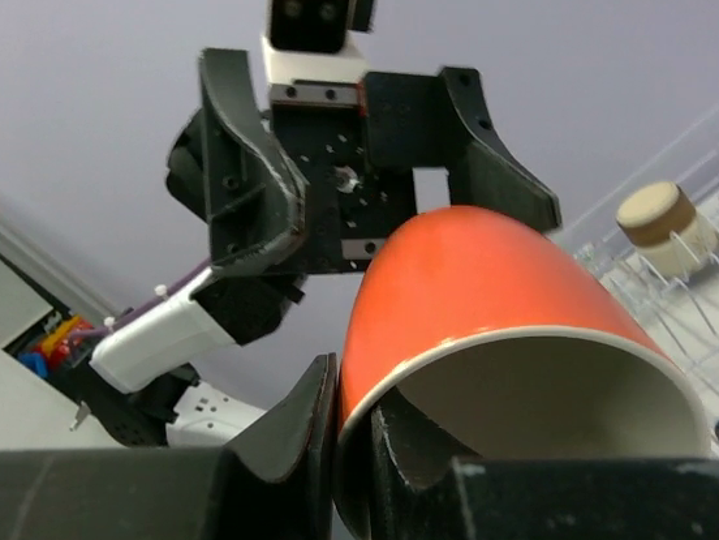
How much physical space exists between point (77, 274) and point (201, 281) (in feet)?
1.584

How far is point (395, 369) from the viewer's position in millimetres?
100

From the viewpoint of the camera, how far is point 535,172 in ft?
2.249

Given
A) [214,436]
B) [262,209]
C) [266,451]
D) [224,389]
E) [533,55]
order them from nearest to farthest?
[266,451]
[262,209]
[214,436]
[533,55]
[224,389]

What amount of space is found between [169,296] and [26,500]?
41.2cm

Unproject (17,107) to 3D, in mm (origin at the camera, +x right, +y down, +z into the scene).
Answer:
(-449, -213, 669)

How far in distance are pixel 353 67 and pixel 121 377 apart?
356 millimetres

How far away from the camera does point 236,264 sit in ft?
0.688

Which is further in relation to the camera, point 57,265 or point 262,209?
point 57,265

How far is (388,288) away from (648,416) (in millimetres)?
73

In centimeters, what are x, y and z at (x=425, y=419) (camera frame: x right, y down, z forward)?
(1.2, 2.8, 9.4)

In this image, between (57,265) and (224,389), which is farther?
(224,389)

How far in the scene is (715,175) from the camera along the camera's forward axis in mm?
675

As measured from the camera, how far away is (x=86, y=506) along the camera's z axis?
0.031 meters

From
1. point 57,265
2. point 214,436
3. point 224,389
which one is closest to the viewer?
point 214,436

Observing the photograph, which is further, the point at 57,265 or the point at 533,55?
the point at 57,265

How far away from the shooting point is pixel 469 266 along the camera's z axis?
0.125 metres

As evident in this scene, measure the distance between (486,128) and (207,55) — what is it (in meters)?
0.125

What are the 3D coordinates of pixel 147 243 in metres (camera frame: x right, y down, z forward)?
(-0.308, -0.039, 0.742)

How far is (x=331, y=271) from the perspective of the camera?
0.769ft

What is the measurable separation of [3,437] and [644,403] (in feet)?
9.025

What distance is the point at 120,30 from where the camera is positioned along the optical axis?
24.82 inches

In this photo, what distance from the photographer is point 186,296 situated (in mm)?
398
